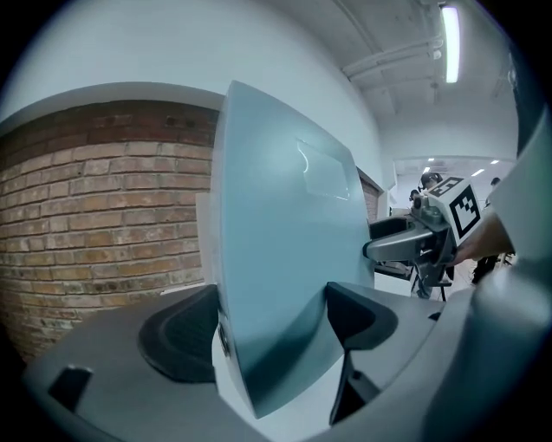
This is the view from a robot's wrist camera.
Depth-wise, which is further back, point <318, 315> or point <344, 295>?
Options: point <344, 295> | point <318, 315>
point <318, 315>

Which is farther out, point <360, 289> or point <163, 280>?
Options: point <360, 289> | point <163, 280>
point <163, 280>

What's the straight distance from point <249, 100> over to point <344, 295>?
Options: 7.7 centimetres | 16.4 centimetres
16.4 centimetres

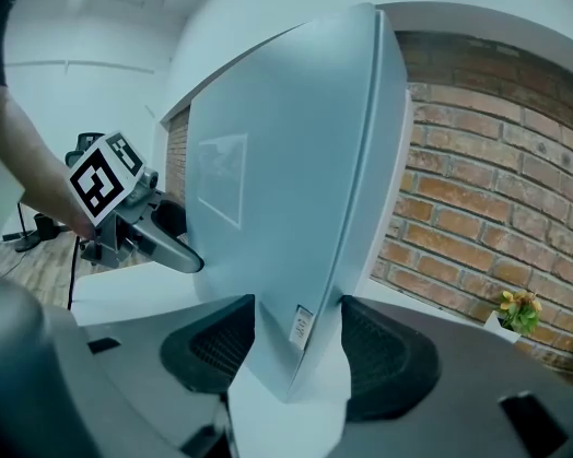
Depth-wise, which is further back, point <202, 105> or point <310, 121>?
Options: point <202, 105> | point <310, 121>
point <202, 105>

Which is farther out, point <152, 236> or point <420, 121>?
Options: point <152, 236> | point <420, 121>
point <420, 121>

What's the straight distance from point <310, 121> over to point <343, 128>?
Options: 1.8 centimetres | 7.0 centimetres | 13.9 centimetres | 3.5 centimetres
1.8 centimetres

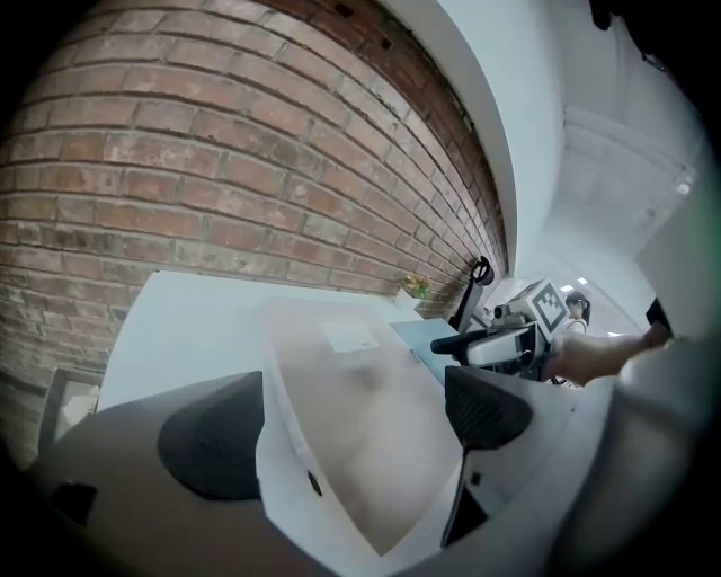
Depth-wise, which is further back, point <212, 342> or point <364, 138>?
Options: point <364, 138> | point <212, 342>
point <364, 138>

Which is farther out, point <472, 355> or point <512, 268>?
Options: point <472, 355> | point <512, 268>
point <512, 268>

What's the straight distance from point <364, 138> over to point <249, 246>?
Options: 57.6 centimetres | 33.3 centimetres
33.3 centimetres

